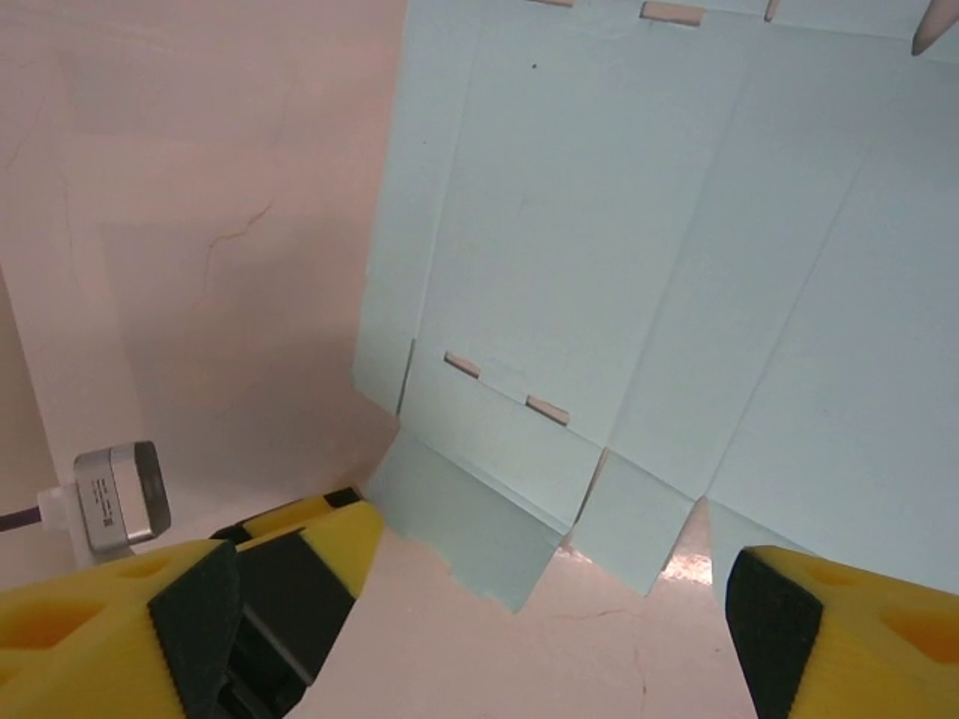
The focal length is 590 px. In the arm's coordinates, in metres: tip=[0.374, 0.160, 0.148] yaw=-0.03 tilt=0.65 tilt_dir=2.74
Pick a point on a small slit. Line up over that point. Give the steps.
Small slit: at (534, 403)
Going straight down, the gripper lands at: (712, 383)
Gap right in the picture ≈ -0.070 m
Gap up in the picture ≈ -0.021 m
Picture right, in the arm's axes = (cos(yaw), sin(yaw)) = (cos(-0.03), sin(-0.03)) = (1.000, -0.030)
Picture up, in the arm's axes = (-sin(yaw), cos(yaw)) = (0.030, 1.000)
Move = gap right × picture right + gap up × picture up = -0.070 × (1.000, -0.030) + (-0.021) × (0.030, 1.000) = (-0.071, -0.019) m
New position = tip + move = (0.374, 0.160) + (-0.071, -0.019) = (0.303, 0.141) m
Length of the move = √((-0.071)² + (-0.019)²) = 0.073 m
Lined up to begin with (within 0.02 m)? 0.073 ≥ 0.02, so no
